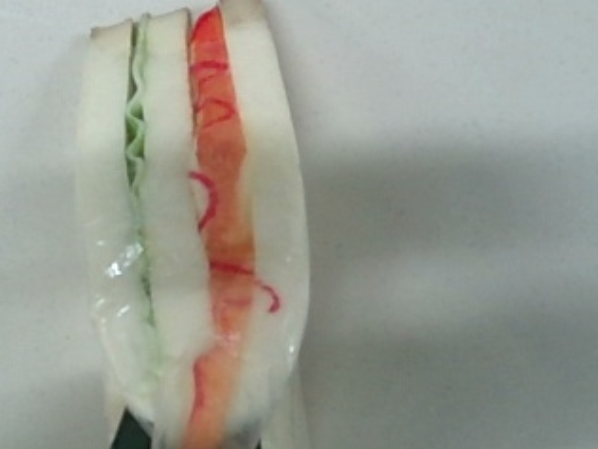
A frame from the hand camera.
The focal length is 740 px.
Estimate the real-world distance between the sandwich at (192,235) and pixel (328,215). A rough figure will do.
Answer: 3 inches.
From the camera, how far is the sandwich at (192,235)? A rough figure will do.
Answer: 6 inches.
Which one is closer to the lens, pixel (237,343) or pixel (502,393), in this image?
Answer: Pixel (237,343).
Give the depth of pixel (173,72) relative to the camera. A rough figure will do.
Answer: 7 inches.
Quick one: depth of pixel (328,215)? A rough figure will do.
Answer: 8 inches.
